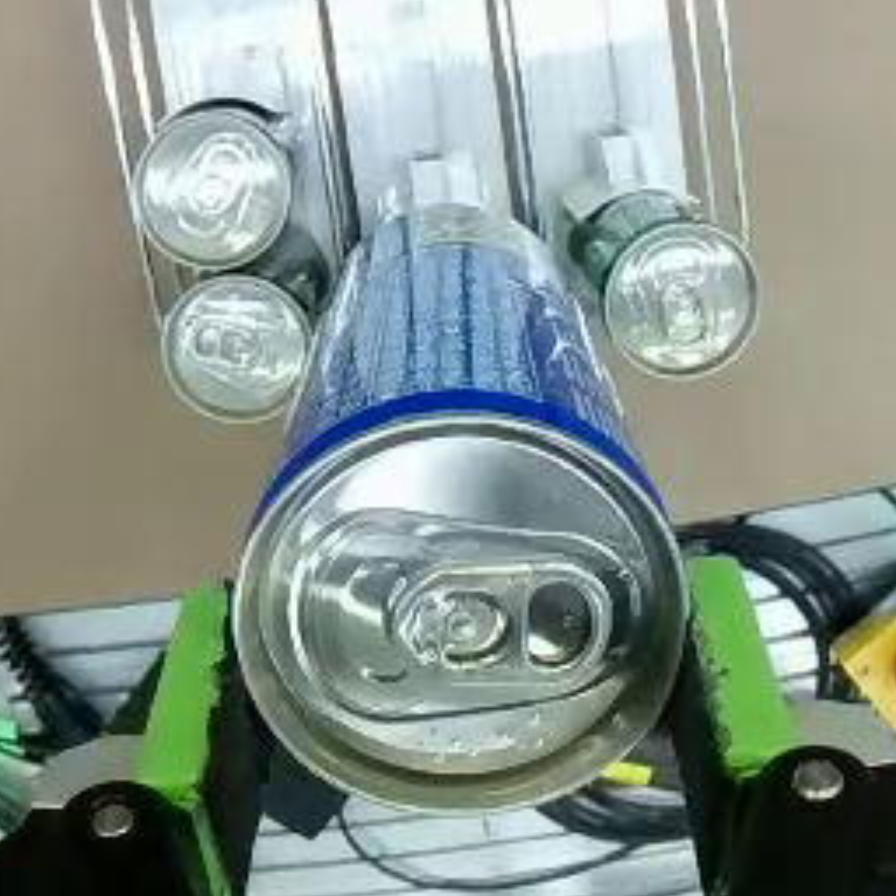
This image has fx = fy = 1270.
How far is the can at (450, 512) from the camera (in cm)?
14.1
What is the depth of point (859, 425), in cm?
55.8
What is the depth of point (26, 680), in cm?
73.7
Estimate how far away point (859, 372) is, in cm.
55.2
